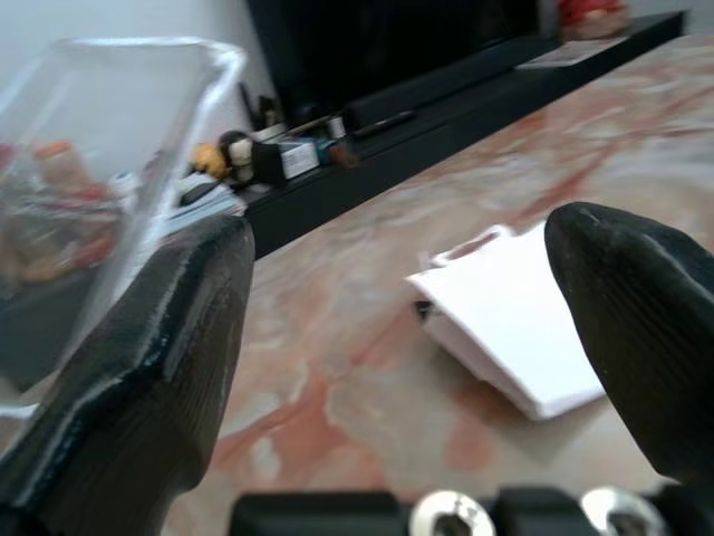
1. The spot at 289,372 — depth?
26.0 centimetres
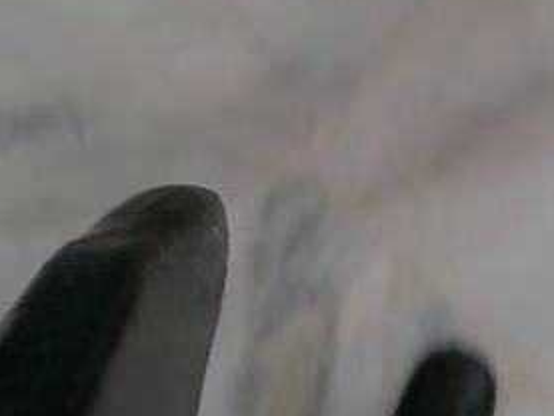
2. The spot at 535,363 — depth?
60.5 centimetres
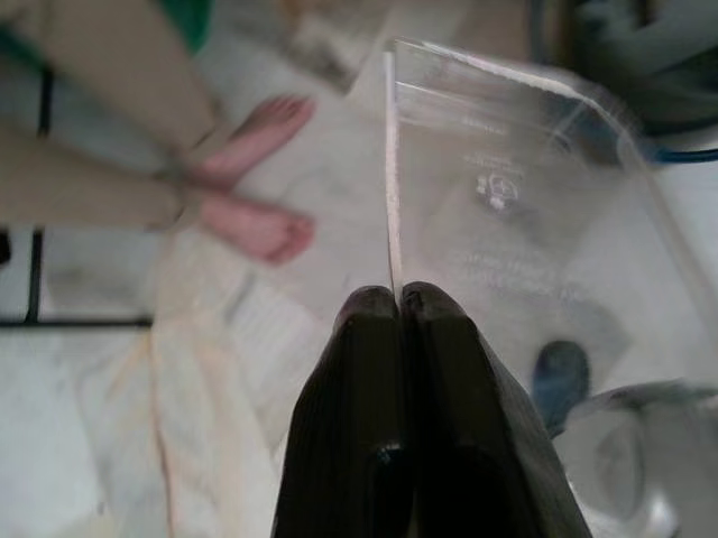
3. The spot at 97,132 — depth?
89.2 centimetres
